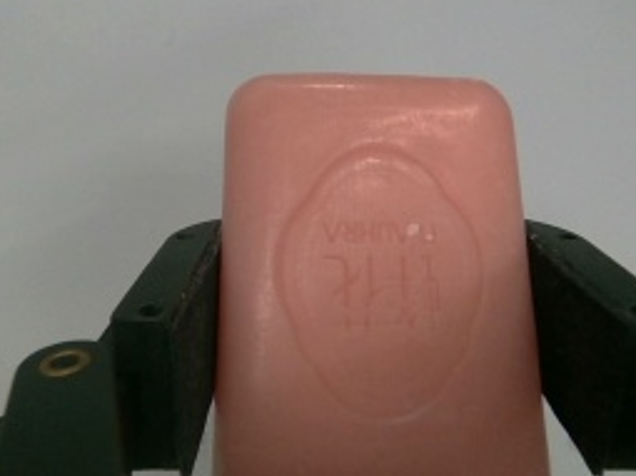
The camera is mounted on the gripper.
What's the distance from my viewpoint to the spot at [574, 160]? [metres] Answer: Around 0.208 m
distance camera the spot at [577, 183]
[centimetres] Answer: Around 20.4 cm
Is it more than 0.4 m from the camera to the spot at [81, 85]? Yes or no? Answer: No
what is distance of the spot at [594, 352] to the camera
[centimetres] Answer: Around 7.2 cm
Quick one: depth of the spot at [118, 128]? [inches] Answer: Around 7.6 in
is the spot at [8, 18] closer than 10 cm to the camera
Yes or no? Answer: No
